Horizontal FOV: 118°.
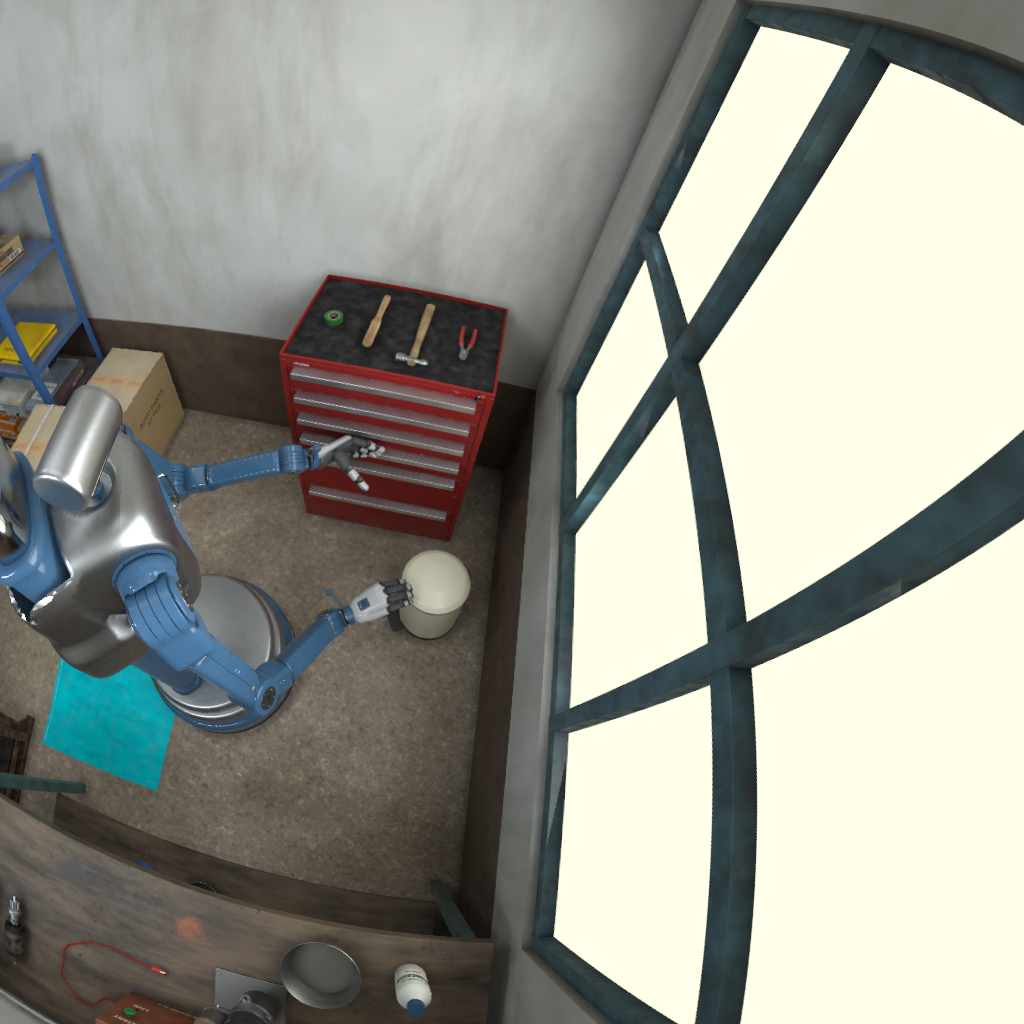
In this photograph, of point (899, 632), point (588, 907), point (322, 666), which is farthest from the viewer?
point (322, 666)

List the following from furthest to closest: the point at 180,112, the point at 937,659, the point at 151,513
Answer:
1. the point at 180,112
2. the point at 151,513
3. the point at 937,659

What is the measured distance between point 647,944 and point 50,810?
2269 millimetres

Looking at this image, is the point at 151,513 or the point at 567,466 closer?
the point at 151,513

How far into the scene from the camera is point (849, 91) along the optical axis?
1.168 feet

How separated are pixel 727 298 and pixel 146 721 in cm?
229.8

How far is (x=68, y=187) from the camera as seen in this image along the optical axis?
1.099 metres

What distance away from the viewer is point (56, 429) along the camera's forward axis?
1.895 ft

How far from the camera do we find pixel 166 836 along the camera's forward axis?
4.263 ft

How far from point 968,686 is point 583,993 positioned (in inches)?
29.44

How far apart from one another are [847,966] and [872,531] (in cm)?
41.0

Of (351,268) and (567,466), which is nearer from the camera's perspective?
(567,466)

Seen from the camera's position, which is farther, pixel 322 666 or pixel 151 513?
pixel 322 666

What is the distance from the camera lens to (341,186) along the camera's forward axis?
1296 millimetres

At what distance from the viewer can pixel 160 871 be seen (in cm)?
108.2

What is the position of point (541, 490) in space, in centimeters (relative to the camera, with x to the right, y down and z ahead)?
(9.3, -6.8, 156.8)

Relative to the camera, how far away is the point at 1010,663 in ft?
0.701

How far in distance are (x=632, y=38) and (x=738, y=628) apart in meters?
1.411

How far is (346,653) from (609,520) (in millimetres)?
1310

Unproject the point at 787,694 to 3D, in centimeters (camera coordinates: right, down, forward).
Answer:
(29.4, 19.5, 45.2)

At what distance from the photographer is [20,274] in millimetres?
1116

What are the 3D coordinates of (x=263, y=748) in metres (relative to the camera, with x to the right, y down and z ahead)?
(-0.957, 0.910, 1.607)

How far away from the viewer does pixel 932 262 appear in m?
0.315
